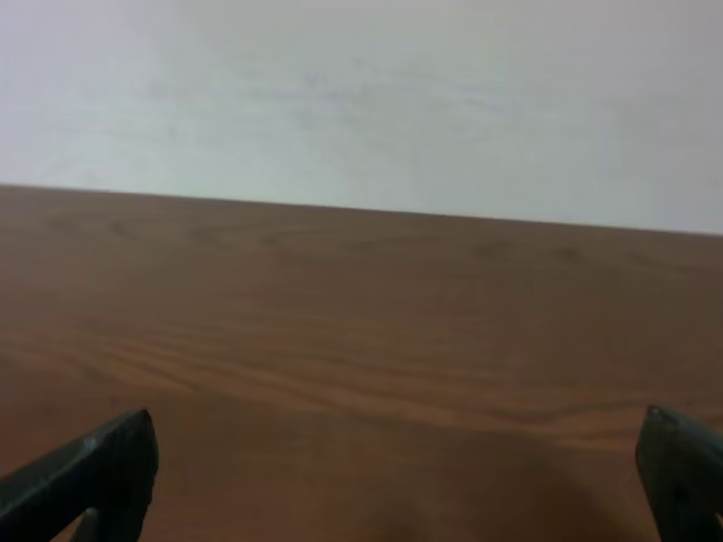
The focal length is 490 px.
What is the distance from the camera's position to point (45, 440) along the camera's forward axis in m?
0.33

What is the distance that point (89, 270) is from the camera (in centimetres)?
52.0

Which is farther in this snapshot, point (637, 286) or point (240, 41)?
point (240, 41)

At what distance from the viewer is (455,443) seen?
309 millimetres

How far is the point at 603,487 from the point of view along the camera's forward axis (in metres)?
0.28

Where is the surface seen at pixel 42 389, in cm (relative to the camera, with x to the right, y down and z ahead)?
(-23.1, 8.6, 36.8)

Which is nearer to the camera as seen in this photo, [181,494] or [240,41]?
[181,494]

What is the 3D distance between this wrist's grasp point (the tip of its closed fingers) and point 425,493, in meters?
0.21

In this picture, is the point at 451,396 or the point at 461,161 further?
the point at 461,161

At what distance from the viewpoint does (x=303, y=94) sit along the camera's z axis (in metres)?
0.59

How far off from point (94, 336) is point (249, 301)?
0.13m

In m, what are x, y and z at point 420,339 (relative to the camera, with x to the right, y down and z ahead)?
(0.050, 0.056, 0.403)

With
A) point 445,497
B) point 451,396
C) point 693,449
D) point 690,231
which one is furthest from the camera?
point 690,231

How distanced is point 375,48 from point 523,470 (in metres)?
0.46

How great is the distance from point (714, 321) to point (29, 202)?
827mm

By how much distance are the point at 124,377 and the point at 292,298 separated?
0.499 feet

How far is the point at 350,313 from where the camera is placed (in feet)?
1.44

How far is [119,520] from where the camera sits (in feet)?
0.29

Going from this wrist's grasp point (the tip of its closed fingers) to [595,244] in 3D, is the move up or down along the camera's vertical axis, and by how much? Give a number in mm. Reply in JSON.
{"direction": "up", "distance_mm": 64}

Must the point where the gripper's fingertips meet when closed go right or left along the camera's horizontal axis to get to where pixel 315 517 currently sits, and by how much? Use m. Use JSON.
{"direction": "left", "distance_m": 0.031}

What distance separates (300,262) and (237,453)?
0.25 meters

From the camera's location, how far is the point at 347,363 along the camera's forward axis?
1.246ft

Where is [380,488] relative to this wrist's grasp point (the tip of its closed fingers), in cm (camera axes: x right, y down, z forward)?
(0.5, 9.2, 18.9)

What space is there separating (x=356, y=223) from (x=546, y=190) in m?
0.23

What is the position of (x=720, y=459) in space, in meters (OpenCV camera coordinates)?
(0.055, 0.029, 0.071)

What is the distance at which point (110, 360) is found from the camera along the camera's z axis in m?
0.39

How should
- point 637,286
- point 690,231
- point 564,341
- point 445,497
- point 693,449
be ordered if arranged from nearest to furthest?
point 693,449
point 445,497
point 564,341
point 637,286
point 690,231
